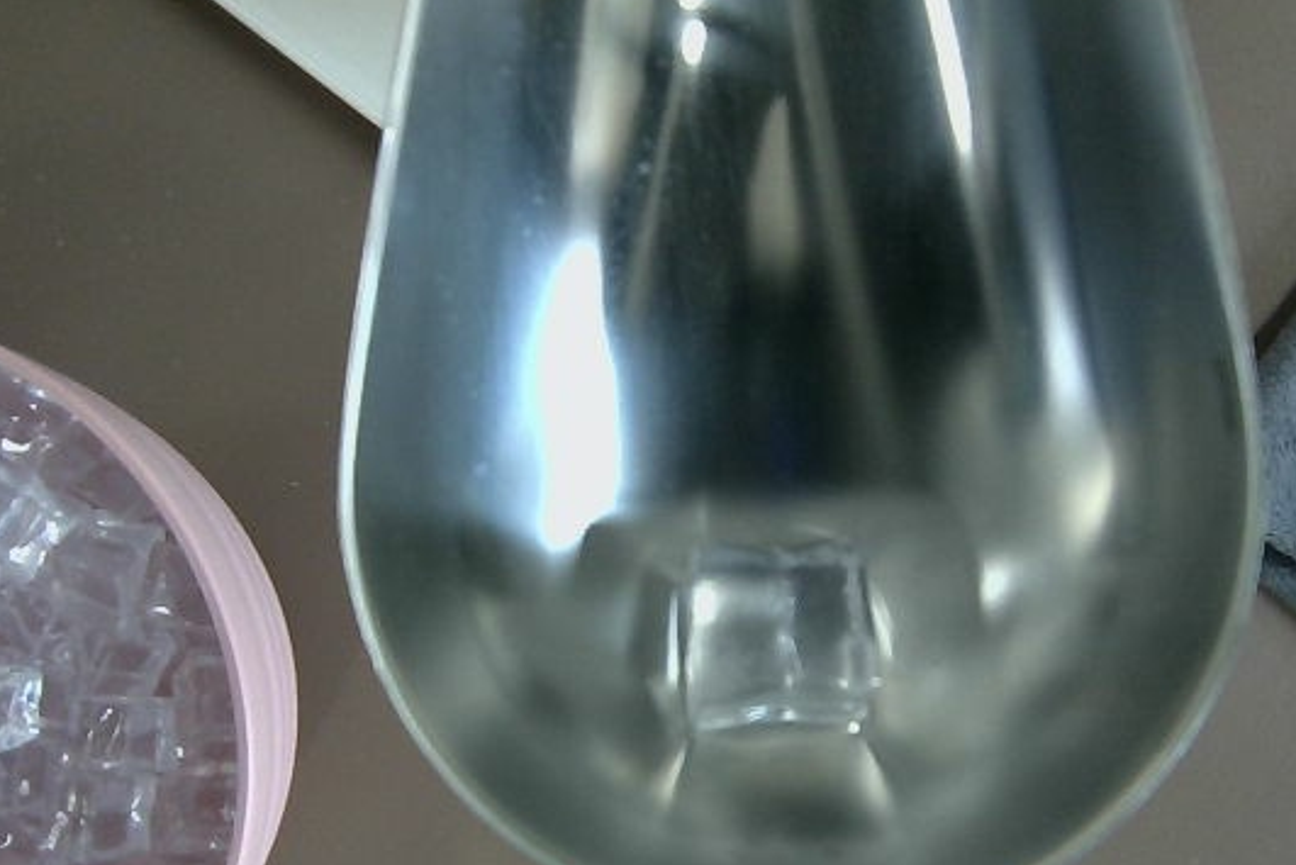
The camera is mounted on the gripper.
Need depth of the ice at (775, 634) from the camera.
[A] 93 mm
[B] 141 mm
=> B
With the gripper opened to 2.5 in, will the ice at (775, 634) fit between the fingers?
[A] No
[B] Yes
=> B
